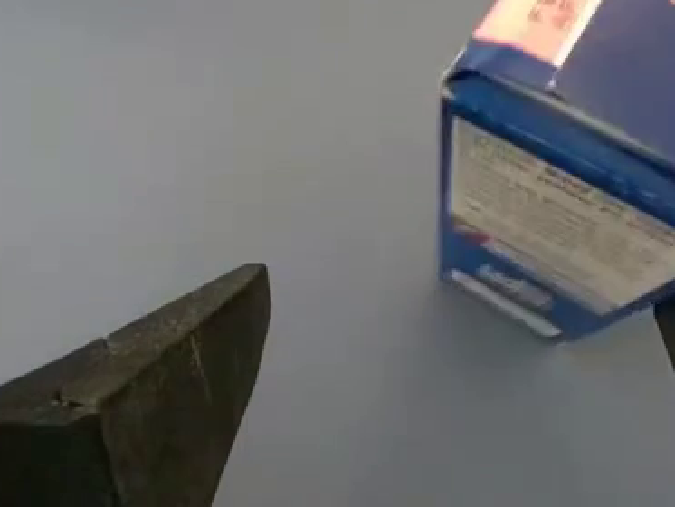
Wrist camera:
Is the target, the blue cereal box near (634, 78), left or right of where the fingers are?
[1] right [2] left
1

